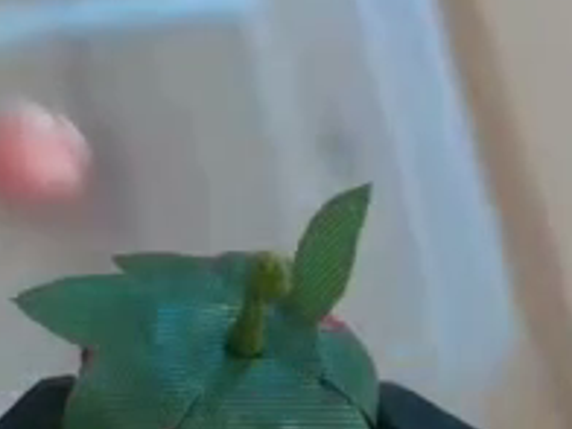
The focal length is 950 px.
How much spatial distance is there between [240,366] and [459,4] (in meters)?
0.221

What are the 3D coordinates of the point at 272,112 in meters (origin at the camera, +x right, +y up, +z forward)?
(-0.005, 0.029, 0.275)

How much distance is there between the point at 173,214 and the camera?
10.26 inches

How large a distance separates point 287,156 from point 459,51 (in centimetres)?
6.1

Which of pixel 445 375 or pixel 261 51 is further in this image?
pixel 261 51

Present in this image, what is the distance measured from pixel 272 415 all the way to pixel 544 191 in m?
0.201

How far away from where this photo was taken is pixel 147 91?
272mm

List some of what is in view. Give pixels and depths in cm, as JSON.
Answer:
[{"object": "strawberry", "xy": [234, 424], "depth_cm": 8.9}]

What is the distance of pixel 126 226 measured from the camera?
10.15 inches

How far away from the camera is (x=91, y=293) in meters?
0.101

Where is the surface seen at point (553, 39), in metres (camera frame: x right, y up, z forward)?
(0.076, 0.051, 0.293)

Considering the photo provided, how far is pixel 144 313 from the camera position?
0.096 metres

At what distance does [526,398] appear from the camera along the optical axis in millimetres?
257

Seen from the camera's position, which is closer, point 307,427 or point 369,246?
point 307,427

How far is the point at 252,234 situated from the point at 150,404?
173 mm

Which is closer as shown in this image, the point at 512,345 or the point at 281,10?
the point at 512,345

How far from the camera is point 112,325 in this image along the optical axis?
0.096m

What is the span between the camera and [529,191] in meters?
0.276
